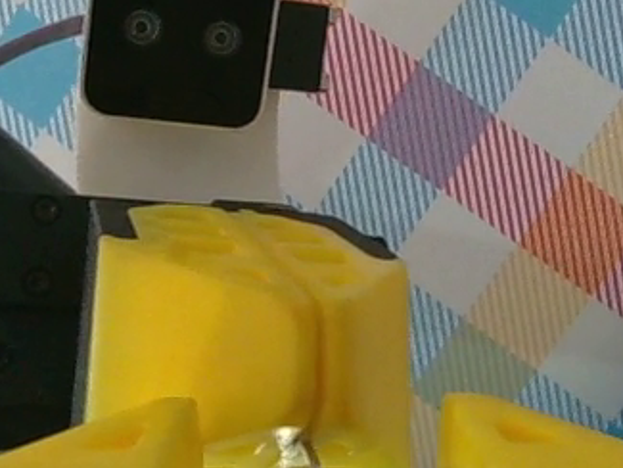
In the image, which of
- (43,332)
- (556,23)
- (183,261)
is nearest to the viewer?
(183,261)

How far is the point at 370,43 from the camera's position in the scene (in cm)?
70.1

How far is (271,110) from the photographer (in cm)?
18.3

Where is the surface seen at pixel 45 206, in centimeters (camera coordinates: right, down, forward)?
(-5.7, -0.6, 16.2)

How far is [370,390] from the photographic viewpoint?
102 mm

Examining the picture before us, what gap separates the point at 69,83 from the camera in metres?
0.723

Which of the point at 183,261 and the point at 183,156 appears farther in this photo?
the point at 183,156

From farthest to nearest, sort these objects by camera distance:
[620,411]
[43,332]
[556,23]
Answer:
1. [620,411]
2. [556,23]
3. [43,332]

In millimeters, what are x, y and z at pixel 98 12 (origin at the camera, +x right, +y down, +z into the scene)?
(-47, -49, 163)

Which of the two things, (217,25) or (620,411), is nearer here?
(217,25)

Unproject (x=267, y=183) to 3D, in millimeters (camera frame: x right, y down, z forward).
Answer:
(-11, -13, 185)

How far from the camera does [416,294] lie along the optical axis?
73.3 centimetres

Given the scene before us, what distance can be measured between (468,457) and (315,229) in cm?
7.3

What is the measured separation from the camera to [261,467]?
4.12 inches

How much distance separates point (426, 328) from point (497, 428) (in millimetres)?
664

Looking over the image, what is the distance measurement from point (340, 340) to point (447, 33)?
0.646 metres

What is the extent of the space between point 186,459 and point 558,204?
678 millimetres

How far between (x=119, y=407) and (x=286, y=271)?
2.9 cm

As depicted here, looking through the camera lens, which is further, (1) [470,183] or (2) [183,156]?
(1) [470,183]

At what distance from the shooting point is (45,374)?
0.162 metres

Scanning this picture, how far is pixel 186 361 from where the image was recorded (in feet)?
0.330

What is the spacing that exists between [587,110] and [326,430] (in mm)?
673

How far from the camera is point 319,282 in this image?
105mm
